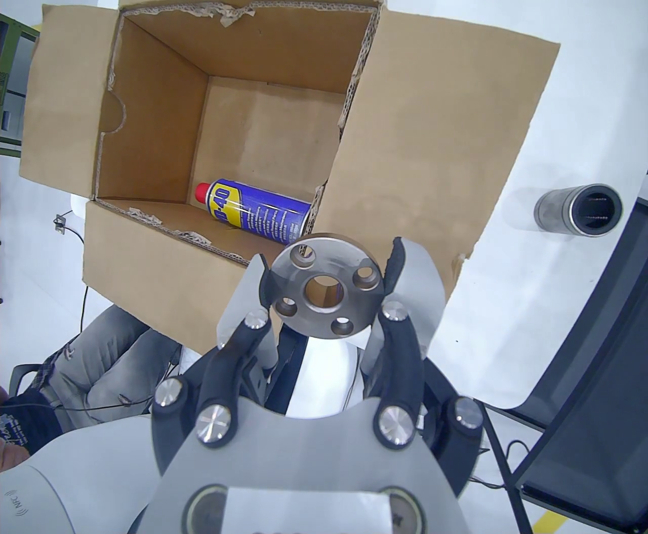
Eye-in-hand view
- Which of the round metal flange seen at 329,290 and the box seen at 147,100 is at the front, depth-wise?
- the round metal flange
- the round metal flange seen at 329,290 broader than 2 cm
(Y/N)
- Y
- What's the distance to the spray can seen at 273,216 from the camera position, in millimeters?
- about 315 mm
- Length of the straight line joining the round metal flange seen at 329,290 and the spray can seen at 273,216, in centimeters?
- about 21.3 cm
